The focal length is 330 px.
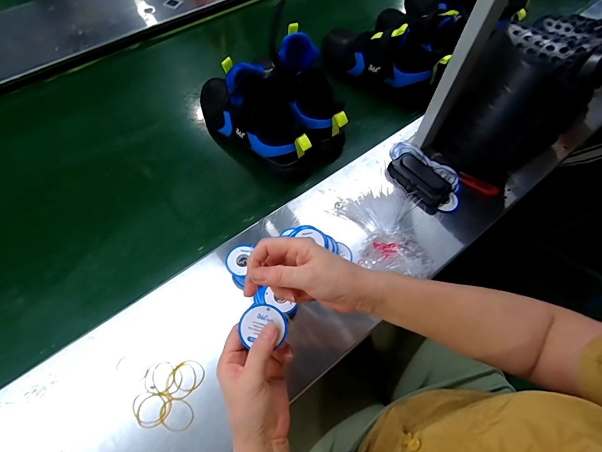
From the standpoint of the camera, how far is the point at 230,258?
465mm

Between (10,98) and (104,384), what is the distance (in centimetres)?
63.0

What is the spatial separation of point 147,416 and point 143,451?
0.035 metres

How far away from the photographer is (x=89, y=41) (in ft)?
2.402

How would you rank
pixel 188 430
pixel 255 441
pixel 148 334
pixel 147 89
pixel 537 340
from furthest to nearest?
1. pixel 147 89
2. pixel 148 334
3. pixel 188 430
4. pixel 537 340
5. pixel 255 441

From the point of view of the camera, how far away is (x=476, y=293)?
348 mm

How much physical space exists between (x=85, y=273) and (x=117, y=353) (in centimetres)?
15.4

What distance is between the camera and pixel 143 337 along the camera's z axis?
442 millimetres

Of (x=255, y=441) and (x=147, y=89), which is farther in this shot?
(x=147, y=89)

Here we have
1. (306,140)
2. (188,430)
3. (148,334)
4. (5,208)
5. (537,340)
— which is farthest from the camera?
(5,208)

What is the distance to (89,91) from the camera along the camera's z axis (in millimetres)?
700

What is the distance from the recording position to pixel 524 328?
13.04 inches

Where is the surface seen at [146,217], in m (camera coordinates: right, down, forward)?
(-0.265, -0.014, 0.562)

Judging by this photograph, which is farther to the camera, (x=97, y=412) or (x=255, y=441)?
(x=97, y=412)

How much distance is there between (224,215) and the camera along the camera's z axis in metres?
0.566

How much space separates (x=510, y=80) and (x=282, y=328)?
18.65 inches

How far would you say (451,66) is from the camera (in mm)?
475

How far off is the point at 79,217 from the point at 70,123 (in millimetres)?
231

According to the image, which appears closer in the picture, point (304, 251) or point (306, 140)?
point (304, 251)

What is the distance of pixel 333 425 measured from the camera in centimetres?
49.8

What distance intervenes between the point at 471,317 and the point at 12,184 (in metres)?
0.763

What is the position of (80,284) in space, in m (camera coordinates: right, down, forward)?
(-0.335, 0.089, 0.500)

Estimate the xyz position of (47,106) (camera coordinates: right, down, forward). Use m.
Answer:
(-0.520, -0.244, 0.673)
